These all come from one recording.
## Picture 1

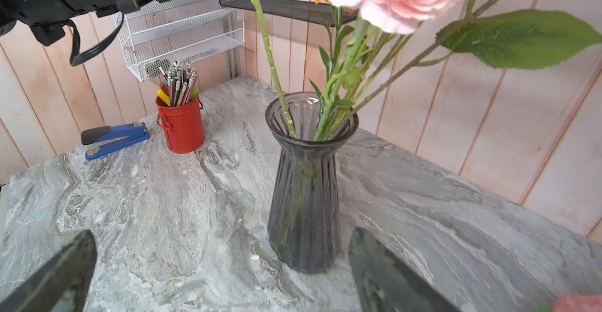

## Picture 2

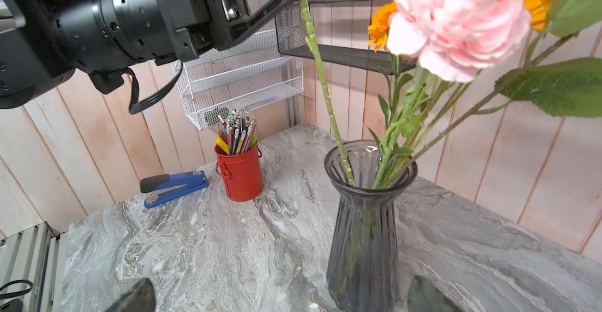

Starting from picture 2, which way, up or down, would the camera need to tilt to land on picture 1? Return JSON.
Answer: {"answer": "down"}
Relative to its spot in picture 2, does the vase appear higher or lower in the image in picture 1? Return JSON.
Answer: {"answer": "higher"}
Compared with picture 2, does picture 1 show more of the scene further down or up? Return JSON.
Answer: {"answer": "down"}
